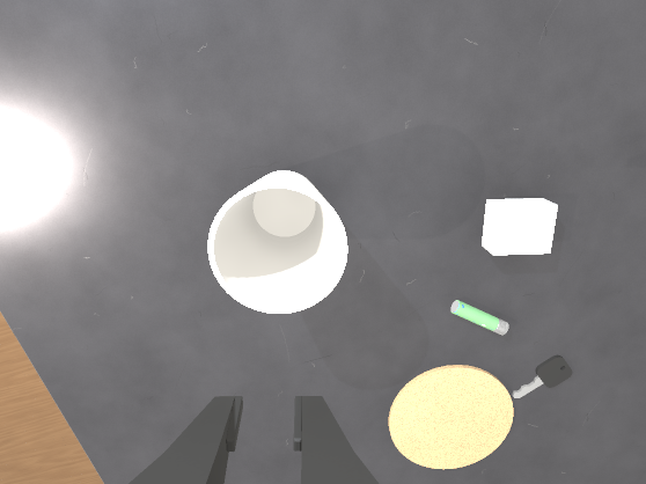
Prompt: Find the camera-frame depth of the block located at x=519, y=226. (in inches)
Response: 11.9 inches or so.

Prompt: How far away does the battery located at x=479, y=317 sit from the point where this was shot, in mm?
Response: 334 millimeters from the camera.

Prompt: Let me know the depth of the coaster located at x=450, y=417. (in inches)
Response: Depth: 14.5 inches.

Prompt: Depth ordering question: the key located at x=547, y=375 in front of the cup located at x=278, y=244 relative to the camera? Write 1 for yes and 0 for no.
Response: 0

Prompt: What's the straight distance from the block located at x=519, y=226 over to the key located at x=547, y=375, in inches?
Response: ~5.5 inches

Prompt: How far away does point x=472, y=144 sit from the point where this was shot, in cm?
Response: That's 30.4 centimeters.

